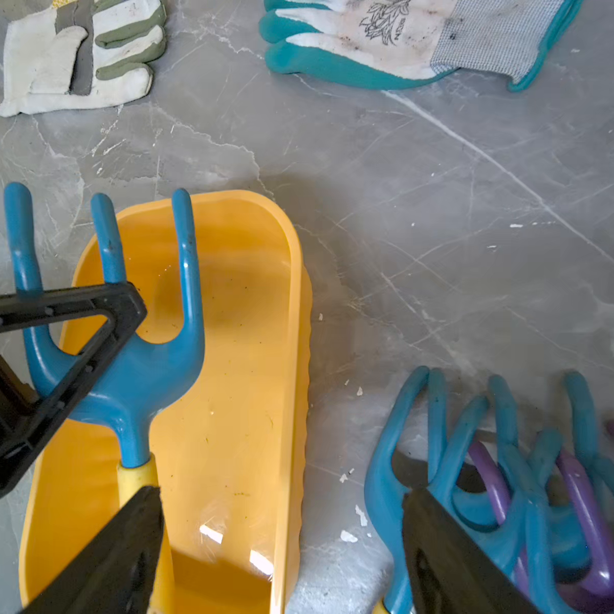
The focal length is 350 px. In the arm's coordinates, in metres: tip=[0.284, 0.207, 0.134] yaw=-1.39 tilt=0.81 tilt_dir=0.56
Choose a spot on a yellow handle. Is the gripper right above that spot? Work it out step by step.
Yellow handle: pixel (140, 474)
Going straight down, the gripper lands at: (351, 456)
Offset right in the image ≈ -0.082 m
Offset up in the image ≈ -0.002 m
Image right, in the arm's axes = (cos(yaw), sin(yaw)) = (cos(-1.39), sin(-1.39)) = (0.180, -0.984)
Image up, in the arm's axes = (-sin(yaw), cos(yaw)) = (0.984, 0.180)
Move = offset right × image right + offset up × image up = -0.082 × (0.180, -0.984) + (-0.002) × (0.984, 0.180) = (-0.017, 0.080) m
Target = tip + move = (0.284, 0.207) + (-0.017, 0.080) = (0.267, 0.287) m
Length of the move = √((-0.017)² + 0.080²) = 0.082 m
Lined up (within 0.02 m)? 0.082 ≥ 0.02, so no
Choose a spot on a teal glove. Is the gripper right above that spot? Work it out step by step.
Teal glove: pixel (363, 43)
Going straight down, the gripper lands at: (351, 456)
Offset right in the image ≈ 0.026 m
Offset up in the image ≈ 0.274 m
Image right, in the arm's axes = (cos(yaw), sin(yaw)) = (cos(-1.39), sin(-1.39)) = (0.180, -0.984)
Image up, in the arm's axes = (-sin(yaw), cos(yaw)) = (0.984, 0.180)
Move = offset right × image right + offset up × image up = 0.026 × (0.180, -0.984) + 0.274 × (0.984, 0.180) = (0.274, 0.024) m
Target = tip + move = (0.284, 0.207) + (0.274, 0.024) = (0.558, 0.231) m
Length of the move = √(0.274² + 0.024²) = 0.275 m
Lined up (within 0.02 m)? 0.275 ≥ 0.02, so no
